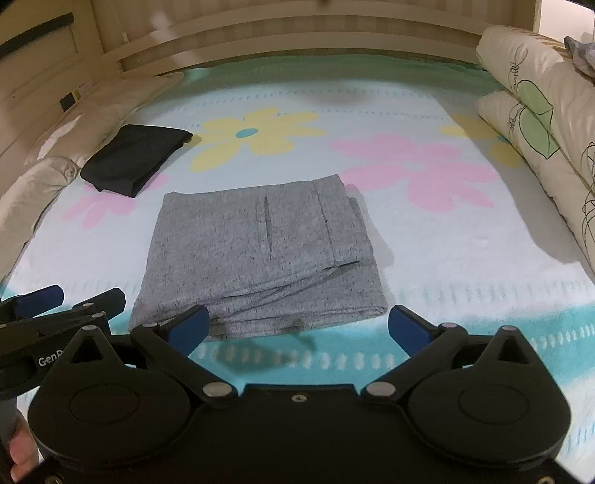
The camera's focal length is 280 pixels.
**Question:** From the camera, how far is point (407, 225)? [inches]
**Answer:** 13.5 in from the camera.

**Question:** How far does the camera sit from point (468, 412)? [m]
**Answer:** Somewhere near 0.044 m.

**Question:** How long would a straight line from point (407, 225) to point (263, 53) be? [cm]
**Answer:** Roughly 94.3 cm in a straight line.

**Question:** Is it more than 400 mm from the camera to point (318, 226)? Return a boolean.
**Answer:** False

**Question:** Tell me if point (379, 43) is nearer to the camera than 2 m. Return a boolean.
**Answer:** True

